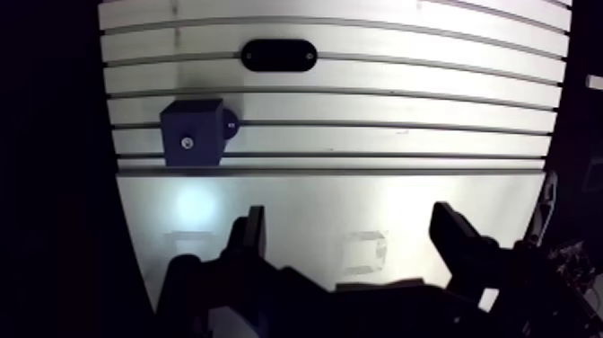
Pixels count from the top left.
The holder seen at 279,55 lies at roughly 45 centimetres from the camera.
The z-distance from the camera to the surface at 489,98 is 50 centimetres.
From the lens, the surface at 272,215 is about 56 centimetres away.
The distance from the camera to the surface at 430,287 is 10 centimetres.
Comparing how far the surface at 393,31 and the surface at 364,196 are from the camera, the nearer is the surface at 393,31.
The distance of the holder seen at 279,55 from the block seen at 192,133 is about 16 centimetres.
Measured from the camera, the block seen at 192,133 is 43 centimetres away.
